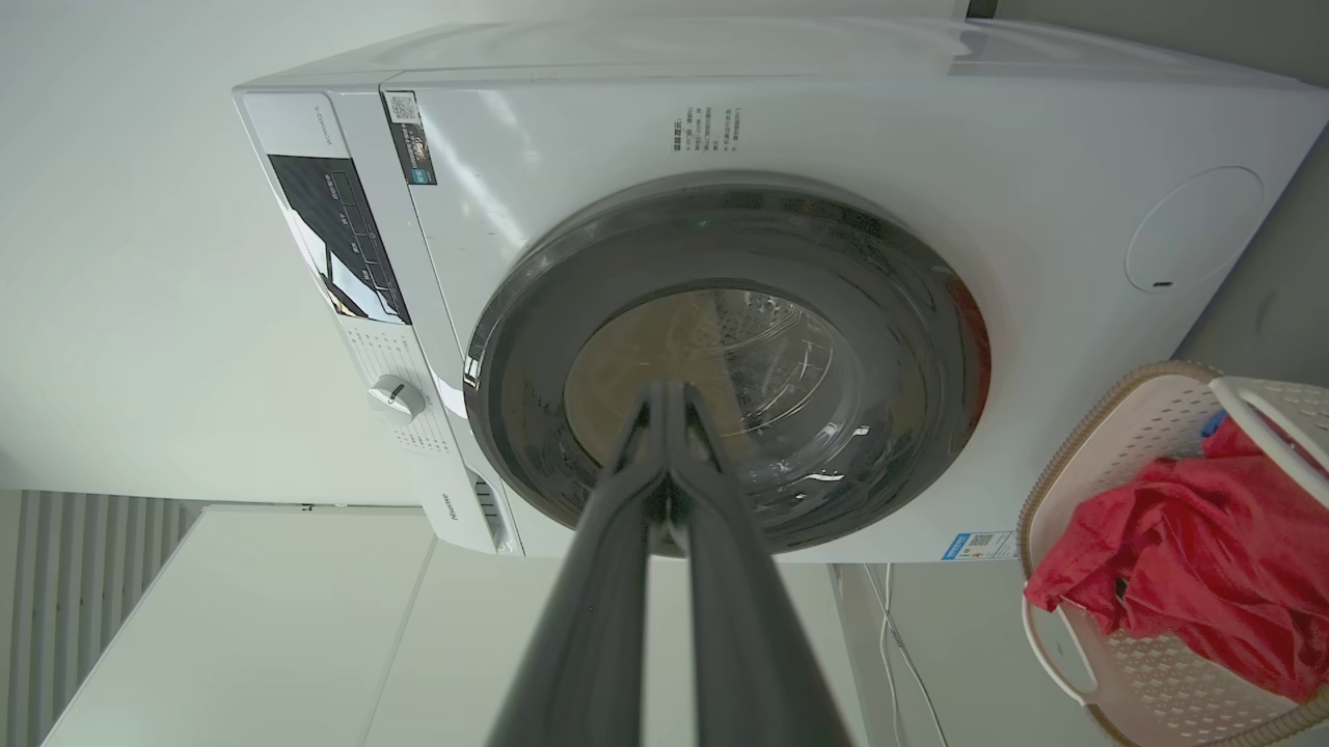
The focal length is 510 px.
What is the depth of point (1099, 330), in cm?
46.0
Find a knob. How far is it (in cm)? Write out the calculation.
Position in the image: (395, 395)
Endpoints: (377, 381), (414, 417)
Apparent size = √((414 − 377)² + (417 − 381)²) = 52 px
Real size ≈ 5.2 cm
Depth = focal length × real size / apparent size = 510 × 5.2 / 52 = 51.0 cm
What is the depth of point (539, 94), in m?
0.35
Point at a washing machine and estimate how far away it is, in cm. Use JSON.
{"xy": [878, 221], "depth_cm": 35.1}
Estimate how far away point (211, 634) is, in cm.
135.0
